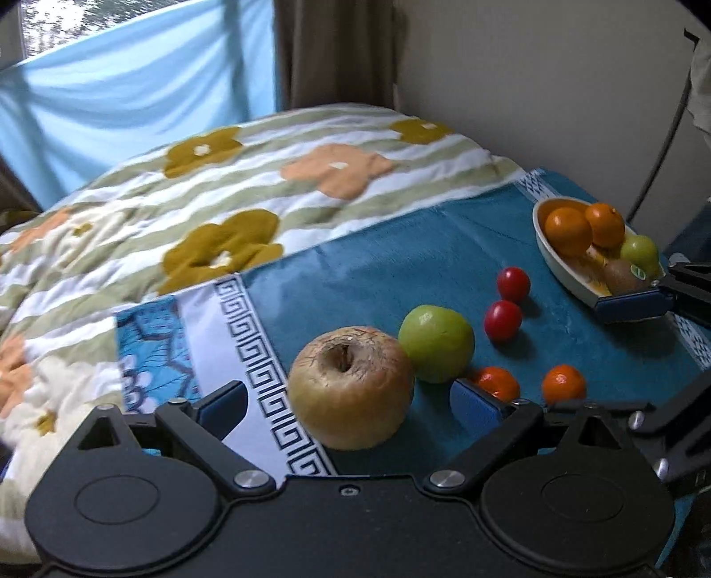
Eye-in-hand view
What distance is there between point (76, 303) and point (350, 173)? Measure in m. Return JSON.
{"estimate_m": 0.723}

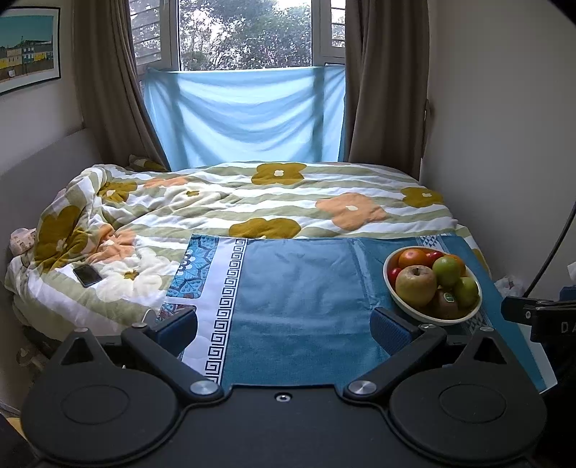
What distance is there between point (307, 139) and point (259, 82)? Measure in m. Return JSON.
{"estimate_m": 0.499}

